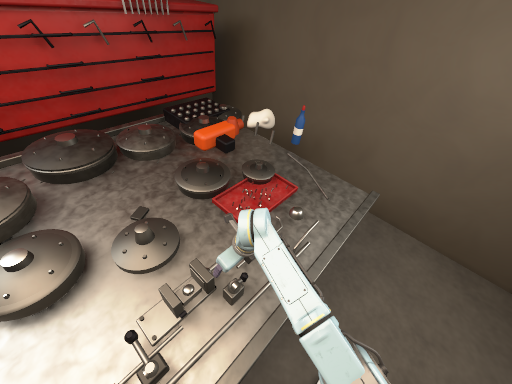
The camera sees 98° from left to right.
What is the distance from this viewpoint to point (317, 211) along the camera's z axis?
4.558 ft

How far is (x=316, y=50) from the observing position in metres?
2.234

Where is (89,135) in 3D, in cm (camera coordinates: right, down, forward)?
(-112.0, -38.0, 149.1)

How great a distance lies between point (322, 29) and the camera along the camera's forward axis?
2.113 metres

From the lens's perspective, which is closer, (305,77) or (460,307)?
(460,307)

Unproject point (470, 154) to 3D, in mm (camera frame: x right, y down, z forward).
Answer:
(1743, -305, 1801)

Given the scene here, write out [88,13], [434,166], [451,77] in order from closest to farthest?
[88,13]
[451,77]
[434,166]

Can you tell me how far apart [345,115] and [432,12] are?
943mm

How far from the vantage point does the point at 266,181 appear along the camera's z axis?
1.507 m

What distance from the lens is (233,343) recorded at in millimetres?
834

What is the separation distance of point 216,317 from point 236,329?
9.2cm

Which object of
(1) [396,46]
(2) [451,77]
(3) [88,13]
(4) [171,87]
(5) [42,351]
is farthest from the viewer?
(4) [171,87]

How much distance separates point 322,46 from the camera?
2.180 metres

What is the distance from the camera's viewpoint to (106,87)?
1.794m

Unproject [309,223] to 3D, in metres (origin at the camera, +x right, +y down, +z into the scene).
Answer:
(0.316, 0.186, 1.310)

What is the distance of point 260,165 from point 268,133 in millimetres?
1805

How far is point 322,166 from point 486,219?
1.564 metres

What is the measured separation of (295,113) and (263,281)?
224.0cm

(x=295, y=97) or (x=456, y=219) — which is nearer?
(x=456, y=219)

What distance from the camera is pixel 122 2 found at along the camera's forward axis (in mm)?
1598

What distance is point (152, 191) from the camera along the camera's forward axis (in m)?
1.374

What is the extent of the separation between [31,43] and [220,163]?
4.664ft

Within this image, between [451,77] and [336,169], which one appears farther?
[336,169]
